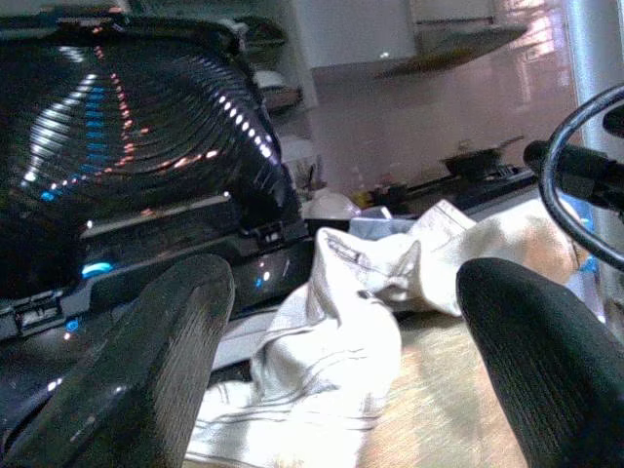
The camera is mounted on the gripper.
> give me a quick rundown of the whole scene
Wrist or gripper view of a kitchen counter, with two dark gripper fingers in the foreground. A glossy black appliance fills the left side, and a crumpled whitish cloth lies on the tan surface in the middle. Behind are a stove with a dark pan, a range hood and wall cabinets.
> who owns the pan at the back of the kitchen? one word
Unknown
> Can you tell me whether the spot at pixel [531, 366] or the point at pixel [147, 262] is closer to the camera?
The spot at pixel [531, 366]
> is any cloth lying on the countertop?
Yes, a white cloth with dark stripes is lying on it.
> Could you figure out which of the spot at pixel [587, 342] and the spot at pixel [224, 54] is farther away?
The spot at pixel [224, 54]
> From where the camera sits, does the spot at pixel [209, 174] lie nearer than the spot at pixel [292, 424]? (Y/N)
N
> How do the spot at pixel [295, 436] and the spot at pixel [40, 259] compare, which is closer to the camera?
The spot at pixel [295, 436]
